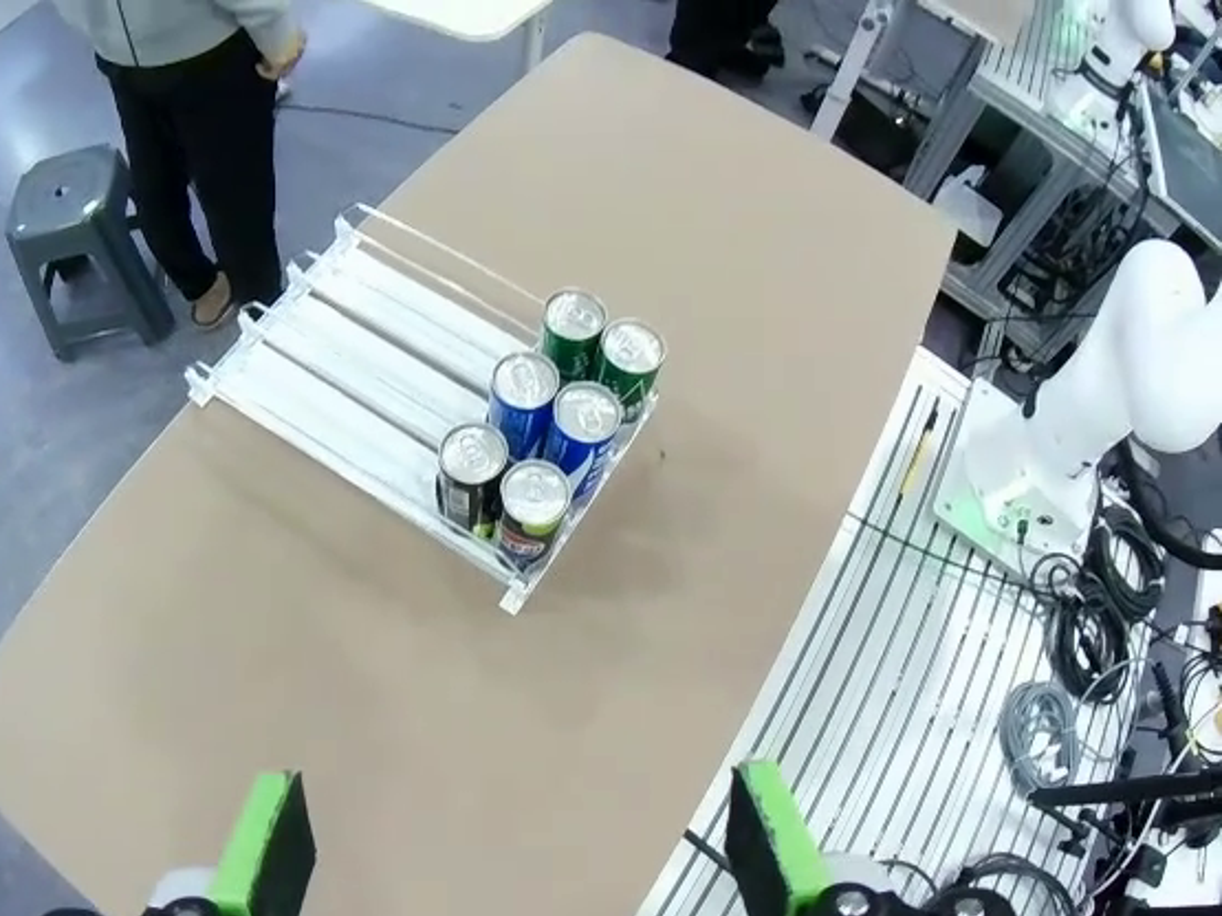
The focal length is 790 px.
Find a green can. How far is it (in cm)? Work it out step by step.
Position in the image: (573, 318)
Endpoints: (542, 329), (598, 342)
Size in the image = sqrt((598 - 542)^2 + (342 - 329)^2) = 57 px
True size ≈ 4.5 cm
Depth = focal length * true size / size in the image = 790 * 4.5 / 57 = 62.4 cm
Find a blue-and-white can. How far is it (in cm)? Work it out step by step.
Position in the image: (588, 412)
Endpoints: (551, 429), (609, 451)
Size in the image = sqrt((609 - 551)^2 + (451 - 429)^2) = 62 px
True size ≈ 4.7 cm
Depth = focal length * true size / size in the image = 790 * 4.7 / 62 = 59.9 cm
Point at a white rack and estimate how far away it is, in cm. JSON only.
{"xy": [382, 342], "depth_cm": 75.1}
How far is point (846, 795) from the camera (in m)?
0.77
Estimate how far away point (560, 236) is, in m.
0.82
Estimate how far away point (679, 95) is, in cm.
93.4
